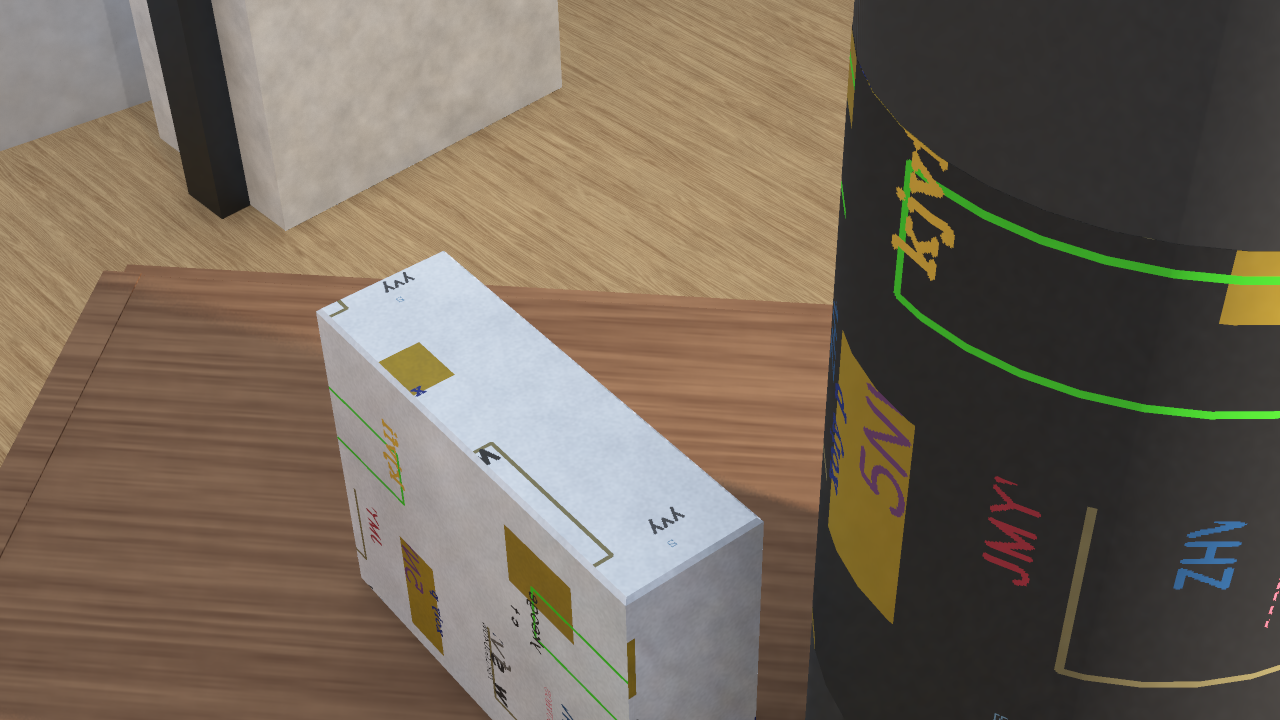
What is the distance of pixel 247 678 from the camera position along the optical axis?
35.9 cm

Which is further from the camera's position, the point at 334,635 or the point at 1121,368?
the point at 334,635

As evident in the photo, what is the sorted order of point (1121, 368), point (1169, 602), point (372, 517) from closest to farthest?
point (1121, 368) < point (1169, 602) < point (372, 517)

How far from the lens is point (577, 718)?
313 millimetres

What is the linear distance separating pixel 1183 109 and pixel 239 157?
2.483 m

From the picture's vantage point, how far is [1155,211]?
20.3 cm

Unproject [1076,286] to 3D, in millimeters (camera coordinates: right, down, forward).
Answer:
(50, -8, 214)

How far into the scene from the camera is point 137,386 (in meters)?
0.423

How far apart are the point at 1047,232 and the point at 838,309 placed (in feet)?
0.178

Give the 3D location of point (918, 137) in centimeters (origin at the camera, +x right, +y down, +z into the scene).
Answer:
(3.3, -2.6, 22.1)

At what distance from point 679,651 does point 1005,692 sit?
55mm

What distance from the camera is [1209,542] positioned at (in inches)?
9.23

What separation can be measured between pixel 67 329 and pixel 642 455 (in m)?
2.277

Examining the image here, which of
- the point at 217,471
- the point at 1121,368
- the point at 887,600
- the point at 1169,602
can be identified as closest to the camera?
the point at 1121,368

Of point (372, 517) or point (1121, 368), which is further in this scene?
point (372, 517)

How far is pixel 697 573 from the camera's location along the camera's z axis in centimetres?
28.5

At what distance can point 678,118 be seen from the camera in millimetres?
2797

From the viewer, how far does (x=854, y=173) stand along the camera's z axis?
24.3 centimetres

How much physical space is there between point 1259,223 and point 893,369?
58 mm

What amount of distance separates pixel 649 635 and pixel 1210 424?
0.325 feet

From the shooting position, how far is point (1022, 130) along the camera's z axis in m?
0.206

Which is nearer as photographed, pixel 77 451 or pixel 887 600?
pixel 887 600

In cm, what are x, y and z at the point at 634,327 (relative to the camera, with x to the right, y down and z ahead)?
(-0.1, -0.8, 43.6)
